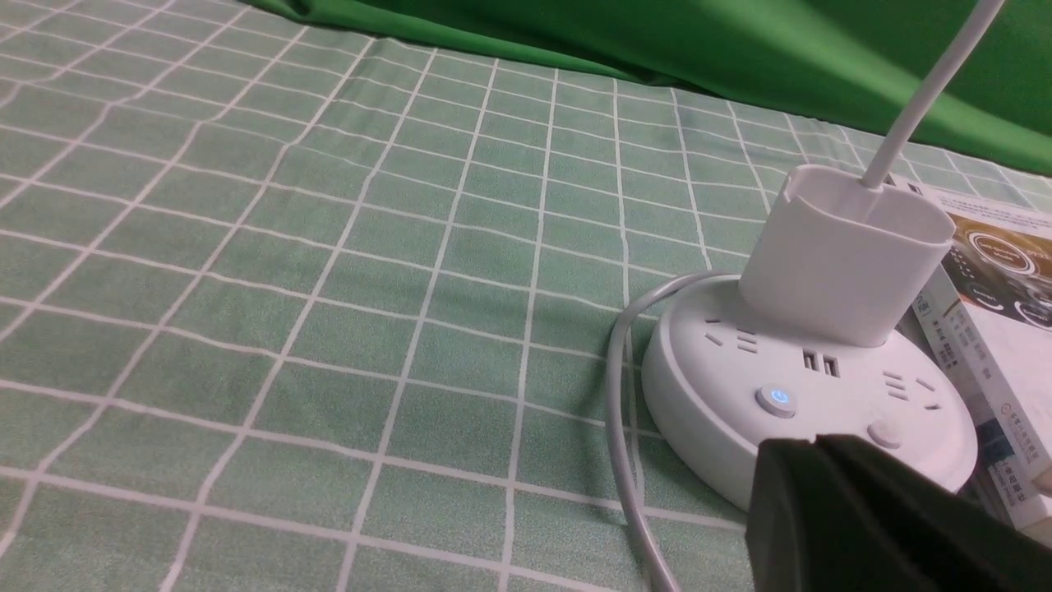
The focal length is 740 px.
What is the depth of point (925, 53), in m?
0.588
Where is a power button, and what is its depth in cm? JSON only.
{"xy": [776, 400], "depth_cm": 28.4}
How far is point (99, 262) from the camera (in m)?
0.327
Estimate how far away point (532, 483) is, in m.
0.275
